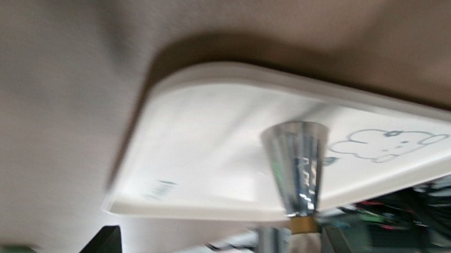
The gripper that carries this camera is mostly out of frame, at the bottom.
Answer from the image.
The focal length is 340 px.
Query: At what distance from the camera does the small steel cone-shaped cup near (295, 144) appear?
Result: Approx. 18.6 cm
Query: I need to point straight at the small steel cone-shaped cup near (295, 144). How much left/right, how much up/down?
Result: 3.9 cm to the right, 4.6 cm up
